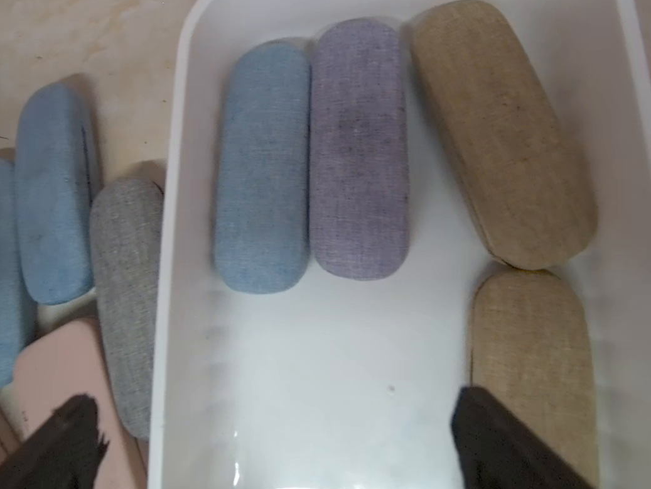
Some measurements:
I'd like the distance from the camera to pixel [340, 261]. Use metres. 0.265 metres
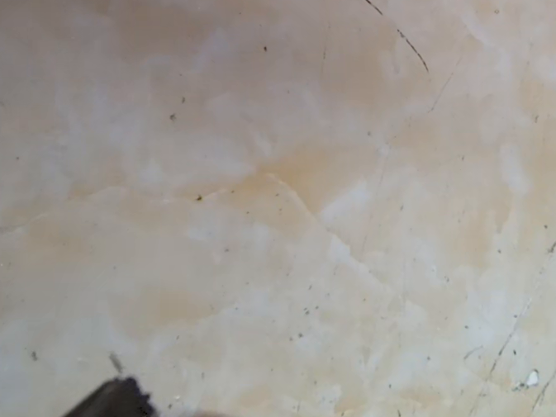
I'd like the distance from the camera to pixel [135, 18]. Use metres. 0.224 metres
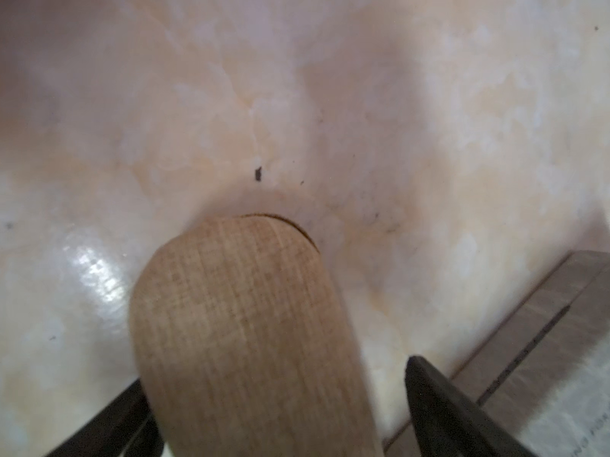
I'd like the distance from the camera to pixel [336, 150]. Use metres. 0.103 metres
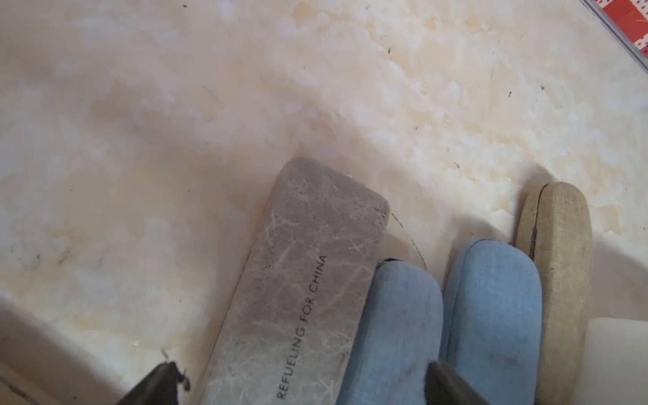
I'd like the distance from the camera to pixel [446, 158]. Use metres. 0.246 metres
